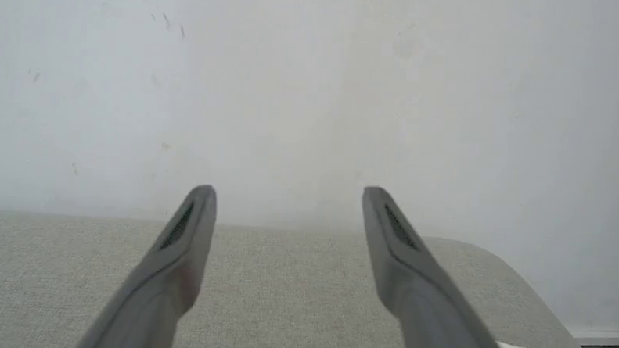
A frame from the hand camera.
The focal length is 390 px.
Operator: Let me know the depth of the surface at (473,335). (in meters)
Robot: ~0.067 meters
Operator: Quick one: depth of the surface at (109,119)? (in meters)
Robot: ~0.490 meters
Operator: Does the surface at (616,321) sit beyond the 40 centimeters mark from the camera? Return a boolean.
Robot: true
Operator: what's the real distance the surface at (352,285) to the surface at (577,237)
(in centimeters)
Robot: ~48.5 centimeters
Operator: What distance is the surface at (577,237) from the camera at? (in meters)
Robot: ~0.658 meters
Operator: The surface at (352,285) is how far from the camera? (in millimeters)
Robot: ~383 millimeters
